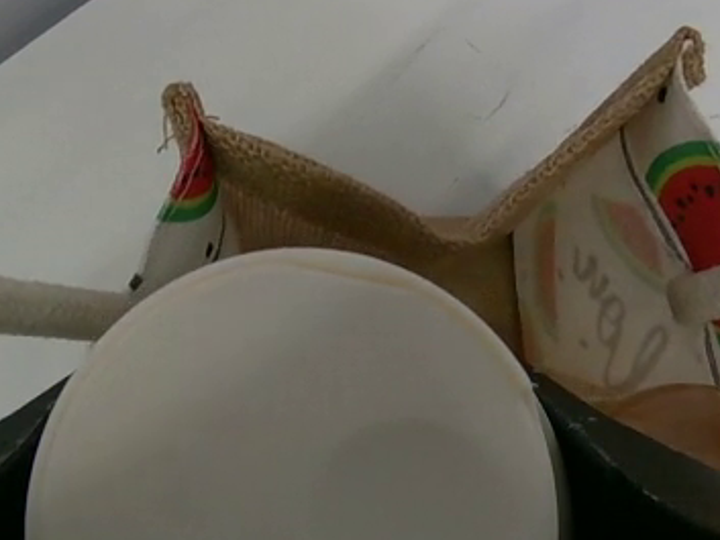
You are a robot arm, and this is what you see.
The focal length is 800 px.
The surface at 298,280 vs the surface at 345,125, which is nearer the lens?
the surface at 298,280
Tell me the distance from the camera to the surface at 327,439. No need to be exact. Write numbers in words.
nine centimetres
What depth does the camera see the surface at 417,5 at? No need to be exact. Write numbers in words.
thirty-five centimetres
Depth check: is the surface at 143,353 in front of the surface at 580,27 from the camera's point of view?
yes
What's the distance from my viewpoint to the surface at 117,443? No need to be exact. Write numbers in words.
nine centimetres
